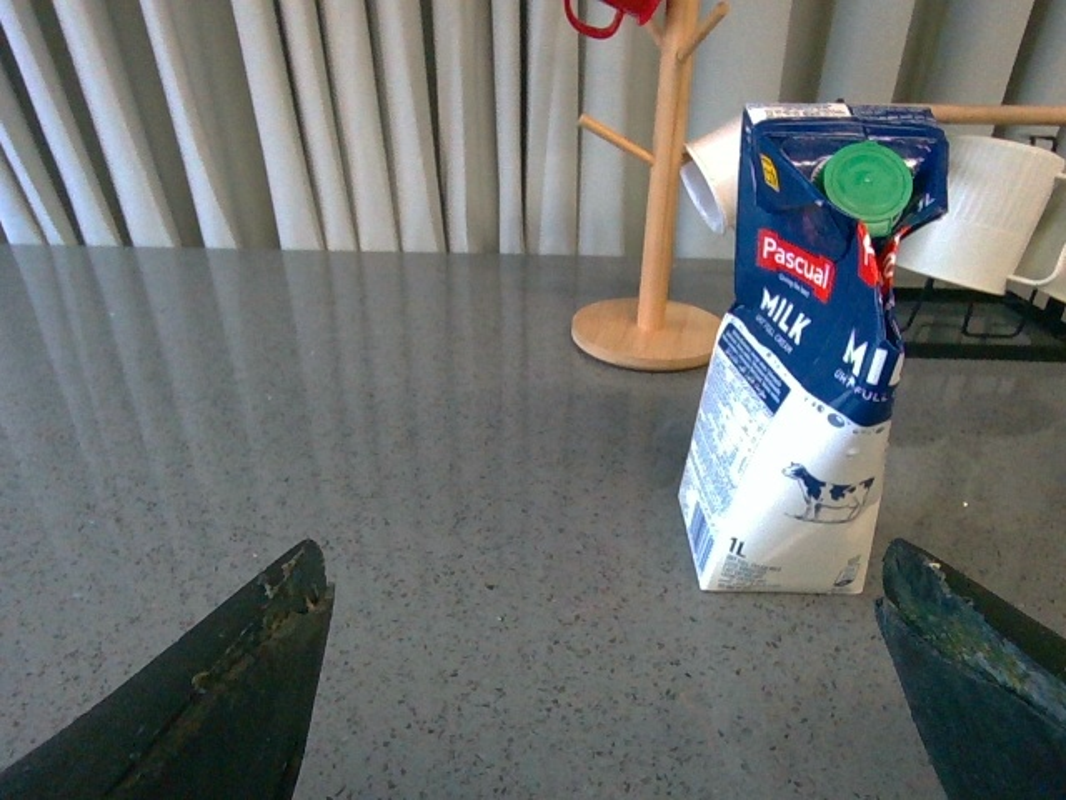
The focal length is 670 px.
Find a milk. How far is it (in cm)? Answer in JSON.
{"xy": [808, 360], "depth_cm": 24.3}
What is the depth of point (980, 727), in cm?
7.9
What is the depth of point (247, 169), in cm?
73.6
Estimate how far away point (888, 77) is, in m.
0.630
